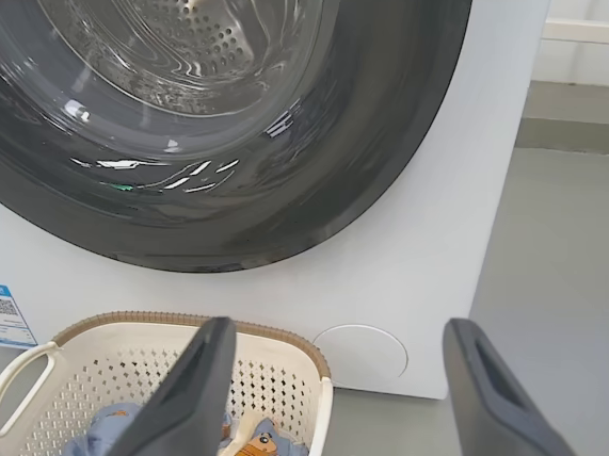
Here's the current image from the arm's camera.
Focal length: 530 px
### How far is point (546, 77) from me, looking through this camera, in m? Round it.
1.31

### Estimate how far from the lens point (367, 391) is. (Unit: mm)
619

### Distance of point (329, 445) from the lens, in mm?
561

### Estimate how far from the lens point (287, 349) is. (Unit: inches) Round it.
21

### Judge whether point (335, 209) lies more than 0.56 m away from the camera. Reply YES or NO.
NO

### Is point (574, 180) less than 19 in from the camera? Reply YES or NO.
NO

